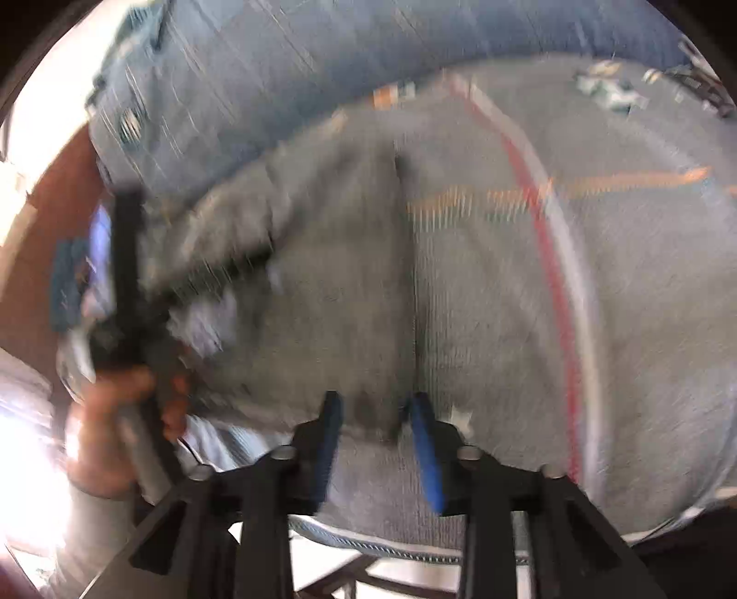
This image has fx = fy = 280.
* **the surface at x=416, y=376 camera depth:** 0.164 meters
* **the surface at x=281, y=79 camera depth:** 0.235 meters
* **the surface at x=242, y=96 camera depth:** 0.251 meters
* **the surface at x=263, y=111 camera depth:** 0.276 meters
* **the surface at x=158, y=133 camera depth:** 0.286 meters
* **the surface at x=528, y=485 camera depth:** 0.062 meters
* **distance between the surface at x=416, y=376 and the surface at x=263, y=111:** 0.359 meters
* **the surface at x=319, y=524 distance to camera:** 0.182 meters
